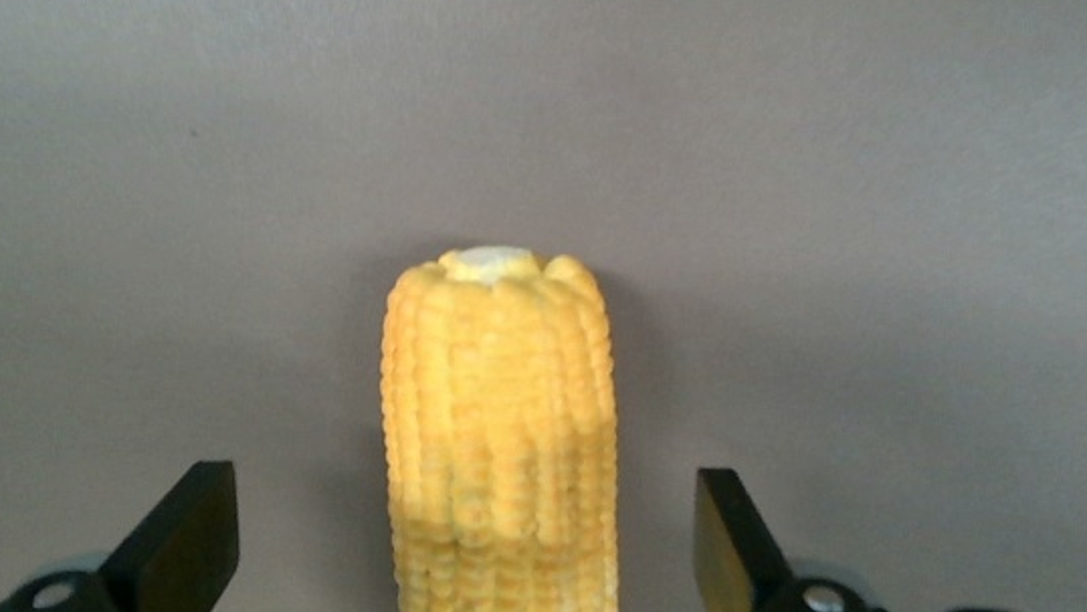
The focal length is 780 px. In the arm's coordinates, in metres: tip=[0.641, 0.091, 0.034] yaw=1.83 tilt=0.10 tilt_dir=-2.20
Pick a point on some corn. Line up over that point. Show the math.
Corn: pixel (500, 463)
Going straight down, the gripper lands at: (473, 485)
Gap right in the image ~ 0.006 m
Gap up in the image ~ 0.008 m
Image right, in the arm's axes = (cos(yaw), sin(yaw)) = (cos(1.83), sin(1.83)) = (-0.256, 0.967)
Image up, in the arm's axes = (-sin(yaw), cos(yaw)) = (-0.967, -0.256)
Move = gap right * image right + gap up * image up = 0.006 * (-0.256, 0.967) + 0.008 * (-0.967, -0.256) = (-0.009, 0.004) m
New position = tip + move = (0.641, 0.091) + (-0.009, 0.004) = (0.632, 0.095) m
Length of the move = sqrt((-0.009)**2 + 0.004**2) = 0.010 m
Lined up to begin with (within 0.02 m)? 0.010 < 0.02, so yes
